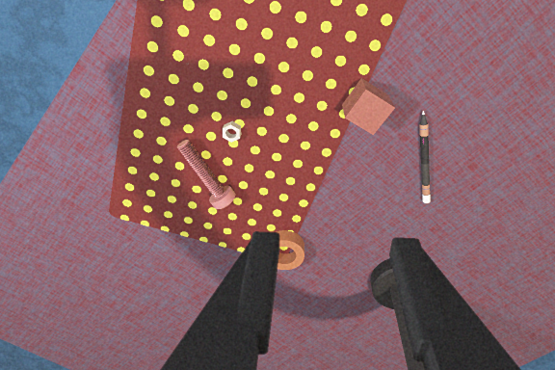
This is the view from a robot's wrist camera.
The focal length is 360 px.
Question: For alignment with the bolt, is a rightward move of the end effector required?
A: Yes
B: No
Answer: B

Question: Is the nut inside 31 in of the manipulator's finger tips?
A: No
B: Yes
Answer: B

Question: What's the remaining forward stroke to the bolt?
A: 5.4 in
B: 10.6 in
Answer: B

Question: From where this photo was taken, how far away is the pen?
A: 16.7 in
B: 9.3 in
Answer: A

